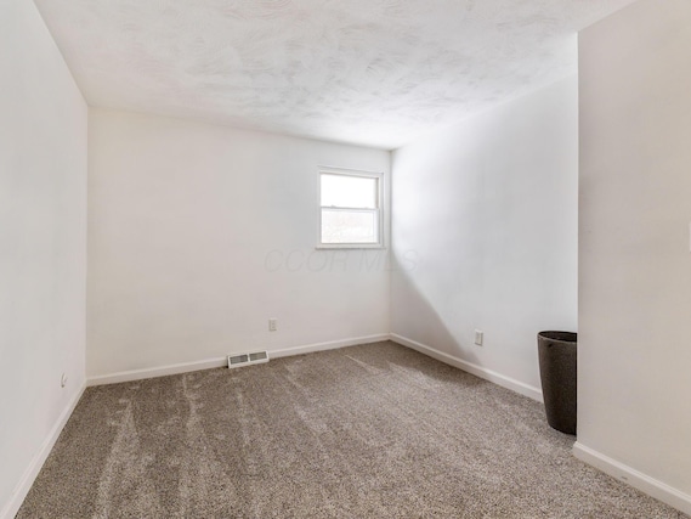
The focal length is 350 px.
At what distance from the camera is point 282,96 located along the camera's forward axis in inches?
107

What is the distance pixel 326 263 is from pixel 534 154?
7.43 ft

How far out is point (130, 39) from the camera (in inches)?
76.3

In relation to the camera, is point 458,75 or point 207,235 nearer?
point 458,75

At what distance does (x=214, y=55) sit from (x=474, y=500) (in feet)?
9.11

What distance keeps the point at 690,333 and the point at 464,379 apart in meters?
1.75

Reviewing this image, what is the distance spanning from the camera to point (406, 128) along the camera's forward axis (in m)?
3.48

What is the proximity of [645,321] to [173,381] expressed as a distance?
3.31 m

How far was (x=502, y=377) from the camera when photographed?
9.50 ft

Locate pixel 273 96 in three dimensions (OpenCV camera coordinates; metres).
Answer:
(-0.57, -1.28, 2.71)

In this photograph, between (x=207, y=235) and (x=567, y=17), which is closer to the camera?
(x=567, y=17)

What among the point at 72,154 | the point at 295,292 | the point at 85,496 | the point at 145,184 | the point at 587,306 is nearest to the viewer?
the point at 85,496

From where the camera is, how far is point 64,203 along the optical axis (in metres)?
2.23

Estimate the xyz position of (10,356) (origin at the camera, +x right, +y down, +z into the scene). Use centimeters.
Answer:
(-142, 41, 144)

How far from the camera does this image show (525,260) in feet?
8.99

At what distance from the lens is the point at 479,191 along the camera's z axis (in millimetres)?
3110

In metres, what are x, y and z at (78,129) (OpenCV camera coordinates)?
(-2.01, -0.98, 2.57)

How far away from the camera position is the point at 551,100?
252 cm

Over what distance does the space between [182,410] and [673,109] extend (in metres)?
3.27

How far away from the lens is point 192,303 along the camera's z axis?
3.27 metres

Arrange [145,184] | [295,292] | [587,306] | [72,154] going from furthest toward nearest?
[295,292] > [145,184] > [72,154] > [587,306]

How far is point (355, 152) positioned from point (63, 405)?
11.5 ft
